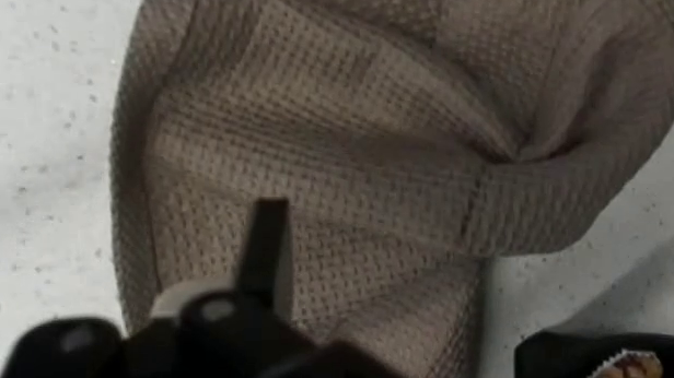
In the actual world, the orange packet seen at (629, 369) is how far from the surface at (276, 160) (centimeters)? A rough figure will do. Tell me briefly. About 14 centimeters apart.
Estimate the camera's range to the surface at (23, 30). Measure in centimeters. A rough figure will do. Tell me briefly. Close to 28 centimeters.
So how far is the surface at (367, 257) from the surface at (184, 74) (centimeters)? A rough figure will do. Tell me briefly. roughly 9 centimeters
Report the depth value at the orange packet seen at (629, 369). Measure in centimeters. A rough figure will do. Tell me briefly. Depth: 27 centimeters.
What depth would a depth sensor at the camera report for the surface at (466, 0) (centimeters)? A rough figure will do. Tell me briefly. I'd say 28 centimeters.
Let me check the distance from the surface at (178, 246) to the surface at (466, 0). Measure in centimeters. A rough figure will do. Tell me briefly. Looks like 14 centimeters.
